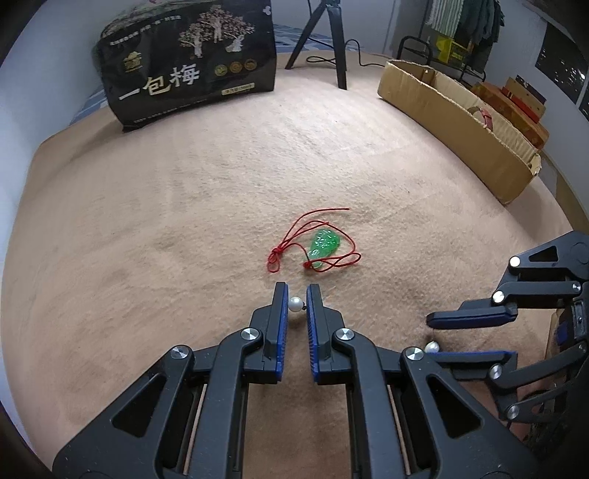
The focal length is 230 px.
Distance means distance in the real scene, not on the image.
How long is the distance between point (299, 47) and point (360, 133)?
10.15 inches

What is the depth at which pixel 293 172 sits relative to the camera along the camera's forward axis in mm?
185

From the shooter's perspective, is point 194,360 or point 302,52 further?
point 302,52

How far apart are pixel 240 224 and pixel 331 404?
130mm

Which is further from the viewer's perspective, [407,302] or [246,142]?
[246,142]

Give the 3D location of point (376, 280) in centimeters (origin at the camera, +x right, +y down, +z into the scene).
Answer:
(5.3, 3.1, 13.9)

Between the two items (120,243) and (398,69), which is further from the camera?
(398,69)

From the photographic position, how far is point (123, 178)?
178 millimetres

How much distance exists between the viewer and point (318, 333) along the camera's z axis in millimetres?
82

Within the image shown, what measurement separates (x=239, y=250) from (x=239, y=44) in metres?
0.265

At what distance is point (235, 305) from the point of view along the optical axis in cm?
12.6

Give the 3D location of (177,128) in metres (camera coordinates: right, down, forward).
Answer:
(-0.139, -0.123, 0.222)

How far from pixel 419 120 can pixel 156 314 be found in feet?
1.176

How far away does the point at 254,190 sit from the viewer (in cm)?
17.3

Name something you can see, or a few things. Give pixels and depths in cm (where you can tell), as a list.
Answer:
- black tripod (339, 44): 26.9 cm
- white pearl earring (295, 304): 12.2 cm
- black printed bag (191, 63): 20.6 cm
- red cord (277, 250)
- long cardboard box (460, 122): 19.3 cm
- tan blanket (184, 221): 15.4 cm

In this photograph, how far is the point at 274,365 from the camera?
69 mm

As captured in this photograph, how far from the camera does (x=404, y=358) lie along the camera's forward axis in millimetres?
64

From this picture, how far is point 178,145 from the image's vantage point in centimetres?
20.4
